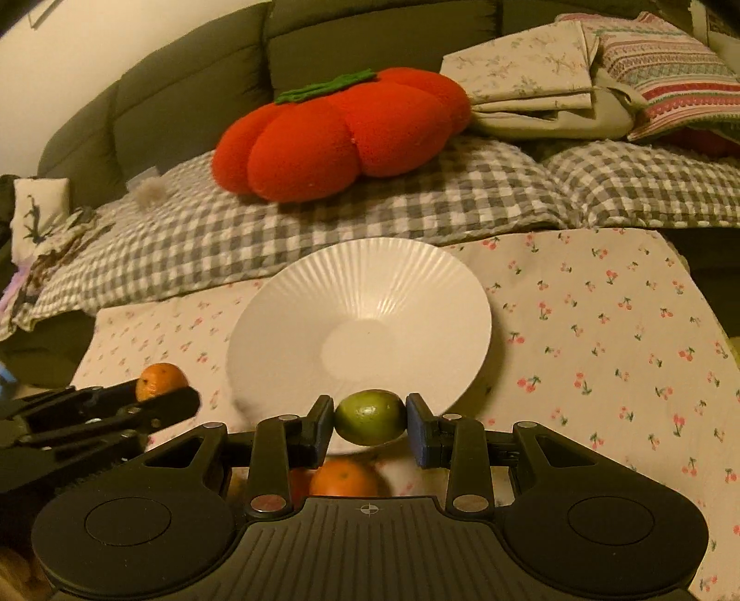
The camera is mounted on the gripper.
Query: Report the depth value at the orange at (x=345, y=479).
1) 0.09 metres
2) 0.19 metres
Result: 2)
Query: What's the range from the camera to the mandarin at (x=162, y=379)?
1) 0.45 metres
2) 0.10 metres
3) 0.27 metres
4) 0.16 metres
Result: 4)
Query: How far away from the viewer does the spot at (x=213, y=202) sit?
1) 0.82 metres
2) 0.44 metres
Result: 2)
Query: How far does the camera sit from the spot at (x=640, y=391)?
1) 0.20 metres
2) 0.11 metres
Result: 1)
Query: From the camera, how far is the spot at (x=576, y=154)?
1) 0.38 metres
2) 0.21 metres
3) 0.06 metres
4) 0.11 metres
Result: 1)
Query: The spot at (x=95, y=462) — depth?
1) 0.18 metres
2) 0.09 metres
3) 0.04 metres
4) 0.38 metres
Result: 2)
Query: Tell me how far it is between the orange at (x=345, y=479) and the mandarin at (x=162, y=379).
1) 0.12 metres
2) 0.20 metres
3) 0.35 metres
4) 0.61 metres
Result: 1)
